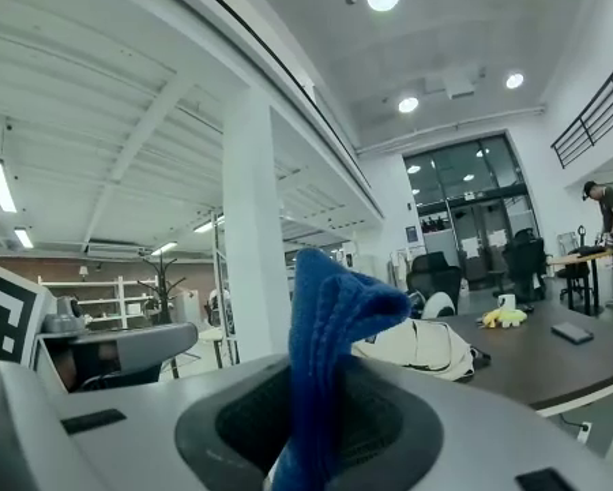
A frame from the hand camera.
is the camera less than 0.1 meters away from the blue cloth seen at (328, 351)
Yes.

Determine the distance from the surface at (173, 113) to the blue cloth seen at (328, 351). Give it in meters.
2.21 meters.

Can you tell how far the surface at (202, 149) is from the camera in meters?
2.04 meters.

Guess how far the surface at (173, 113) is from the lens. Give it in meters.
1.48 meters.

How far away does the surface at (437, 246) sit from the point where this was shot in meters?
5.15 meters.

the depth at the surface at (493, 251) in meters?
4.32 meters.

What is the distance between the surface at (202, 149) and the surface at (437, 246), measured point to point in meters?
5.84 meters.

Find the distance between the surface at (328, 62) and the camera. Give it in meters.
3.80 meters.

